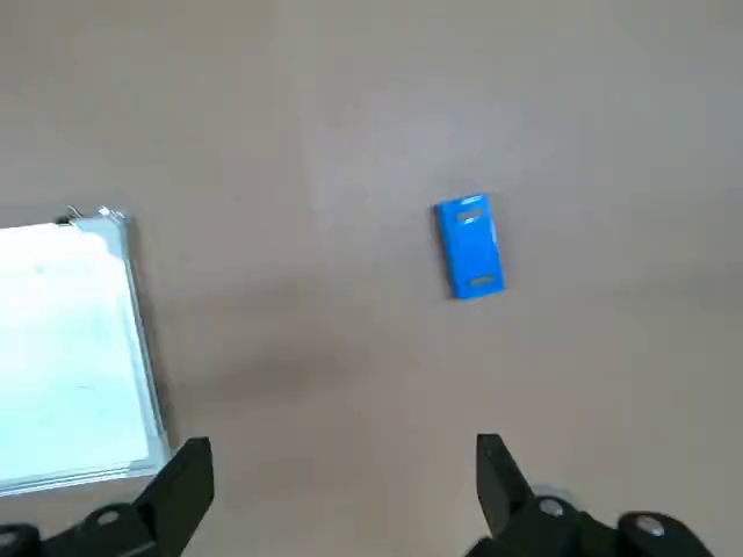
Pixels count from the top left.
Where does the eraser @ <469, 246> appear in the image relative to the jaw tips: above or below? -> Above
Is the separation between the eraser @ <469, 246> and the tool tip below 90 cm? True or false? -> True
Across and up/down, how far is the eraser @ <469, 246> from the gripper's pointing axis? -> Right 11.1 cm, up 5.3 cm
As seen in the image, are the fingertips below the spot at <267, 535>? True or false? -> False
